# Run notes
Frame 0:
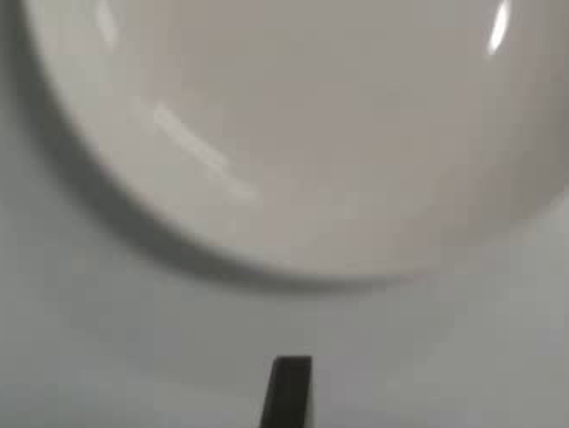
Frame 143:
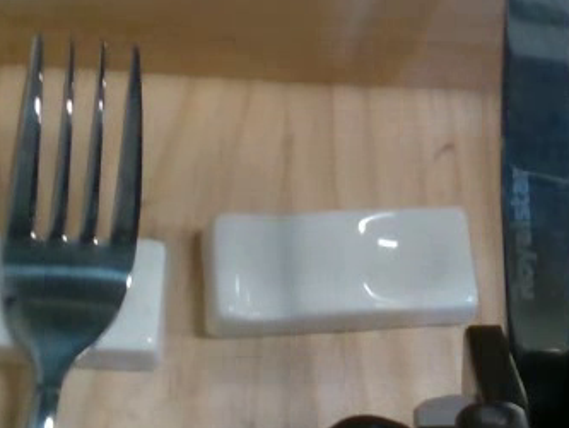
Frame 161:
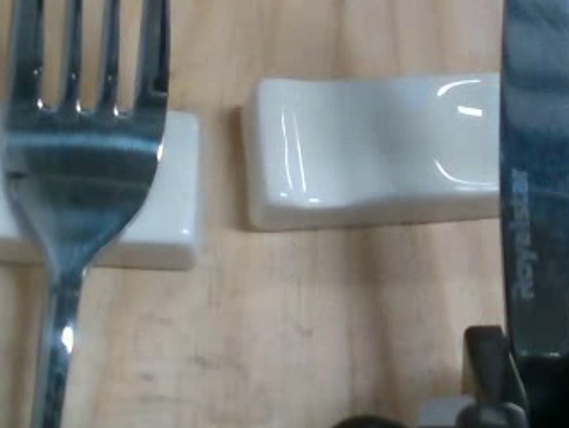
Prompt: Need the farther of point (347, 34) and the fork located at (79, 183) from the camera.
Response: point (347, 34)

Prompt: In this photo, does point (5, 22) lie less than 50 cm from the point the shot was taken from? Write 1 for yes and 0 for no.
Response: 1

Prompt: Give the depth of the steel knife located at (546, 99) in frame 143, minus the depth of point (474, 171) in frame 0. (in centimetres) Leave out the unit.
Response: -12.9

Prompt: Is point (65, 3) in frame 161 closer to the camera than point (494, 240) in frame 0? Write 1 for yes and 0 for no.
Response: 1

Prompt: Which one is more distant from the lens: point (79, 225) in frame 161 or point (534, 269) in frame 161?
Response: point (79, 225) in frame 161

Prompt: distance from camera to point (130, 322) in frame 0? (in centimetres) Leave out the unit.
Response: 30.7

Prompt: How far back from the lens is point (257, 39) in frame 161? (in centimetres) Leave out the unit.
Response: 25.5

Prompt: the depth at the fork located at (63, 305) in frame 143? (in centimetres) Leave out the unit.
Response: 26.2

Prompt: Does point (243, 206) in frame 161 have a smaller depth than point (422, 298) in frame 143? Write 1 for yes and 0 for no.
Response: 1

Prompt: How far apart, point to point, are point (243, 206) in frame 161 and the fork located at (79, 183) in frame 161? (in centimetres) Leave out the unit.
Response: 4.1

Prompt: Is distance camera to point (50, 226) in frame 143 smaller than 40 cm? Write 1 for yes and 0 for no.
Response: 1

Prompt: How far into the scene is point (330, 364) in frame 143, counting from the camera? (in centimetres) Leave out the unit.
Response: 28.8

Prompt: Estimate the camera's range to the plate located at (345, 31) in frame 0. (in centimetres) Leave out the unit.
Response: 30.7

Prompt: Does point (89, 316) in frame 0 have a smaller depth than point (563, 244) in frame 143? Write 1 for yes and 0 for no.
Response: 0

